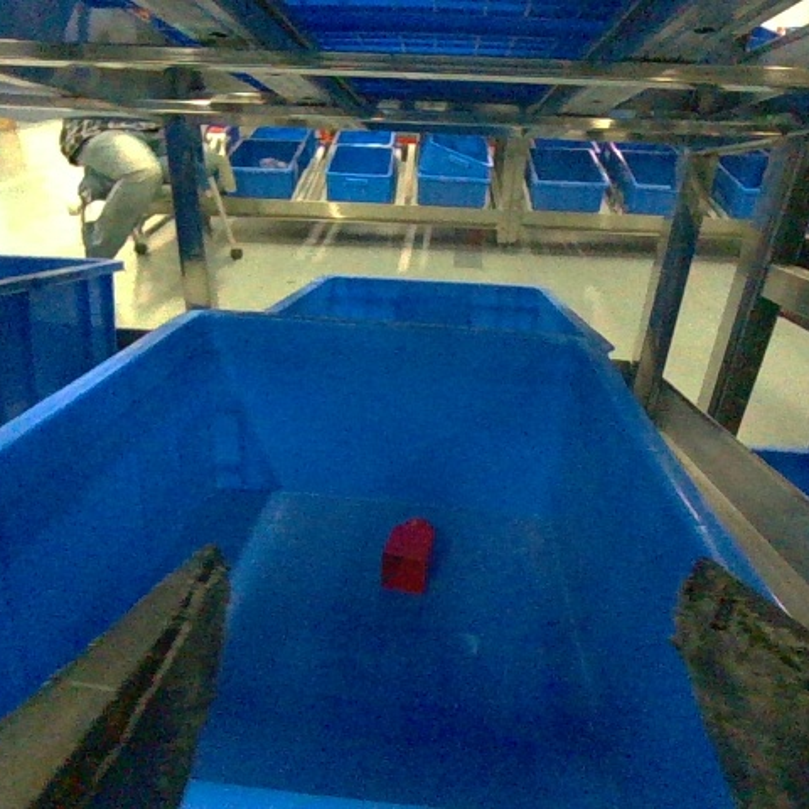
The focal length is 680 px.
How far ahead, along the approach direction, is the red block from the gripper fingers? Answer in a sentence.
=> The approach depth from the fingertips to the red block is about 296 mm.
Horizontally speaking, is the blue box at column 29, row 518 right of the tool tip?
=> nope
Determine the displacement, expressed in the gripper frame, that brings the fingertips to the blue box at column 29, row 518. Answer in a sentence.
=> The hand-frame displacement from the fingertips to the blue box at column 29, row 518 is 186 mm to the left, 134 mm down and 179 mm forward.
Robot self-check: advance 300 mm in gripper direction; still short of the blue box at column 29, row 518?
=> nope
